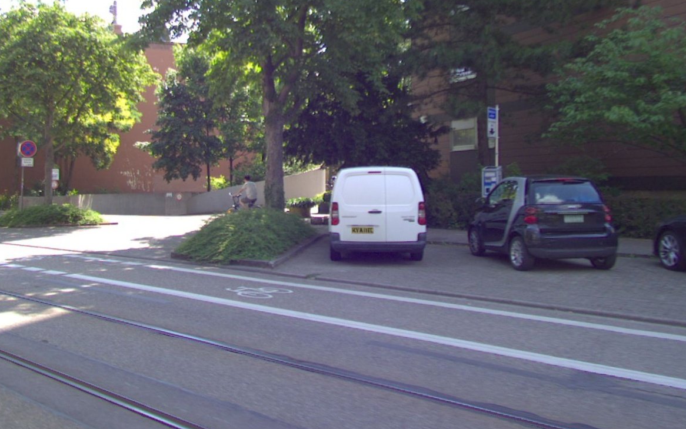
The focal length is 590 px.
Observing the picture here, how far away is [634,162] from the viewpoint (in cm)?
1882

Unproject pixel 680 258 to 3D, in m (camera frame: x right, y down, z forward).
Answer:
(5.30, 0.65, 10.41)

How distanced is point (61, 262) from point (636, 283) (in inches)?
384

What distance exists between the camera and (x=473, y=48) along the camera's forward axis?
1597cm

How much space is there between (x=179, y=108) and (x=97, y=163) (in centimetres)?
720

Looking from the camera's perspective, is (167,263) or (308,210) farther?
(308,210)

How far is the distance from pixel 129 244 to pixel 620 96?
40.7 feet

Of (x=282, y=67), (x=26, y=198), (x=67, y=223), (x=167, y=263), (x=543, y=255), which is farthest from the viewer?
(x=26, y=198)

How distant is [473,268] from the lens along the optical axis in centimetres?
1062

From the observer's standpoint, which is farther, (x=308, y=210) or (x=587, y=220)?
(x=308, y=210)

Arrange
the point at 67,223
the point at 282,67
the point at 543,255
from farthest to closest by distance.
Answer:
the point at 67,223 → the point at 282,67 → the point at 543,255

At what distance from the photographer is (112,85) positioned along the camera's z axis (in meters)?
23.4

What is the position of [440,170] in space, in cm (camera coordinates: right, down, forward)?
(278, -126, 1775)

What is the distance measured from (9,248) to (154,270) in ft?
21.5

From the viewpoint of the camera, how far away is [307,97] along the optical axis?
46.7 ft

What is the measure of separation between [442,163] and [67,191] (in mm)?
26589

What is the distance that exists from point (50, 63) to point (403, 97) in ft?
38.7

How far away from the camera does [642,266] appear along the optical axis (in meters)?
10.7

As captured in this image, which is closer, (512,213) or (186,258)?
(512,213)

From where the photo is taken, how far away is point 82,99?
22.1 metres

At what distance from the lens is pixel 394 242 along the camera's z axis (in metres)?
10.8

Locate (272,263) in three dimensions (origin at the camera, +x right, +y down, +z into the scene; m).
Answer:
(-1.25, 0.85, 10.30)

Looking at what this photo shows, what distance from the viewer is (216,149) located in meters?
33.6
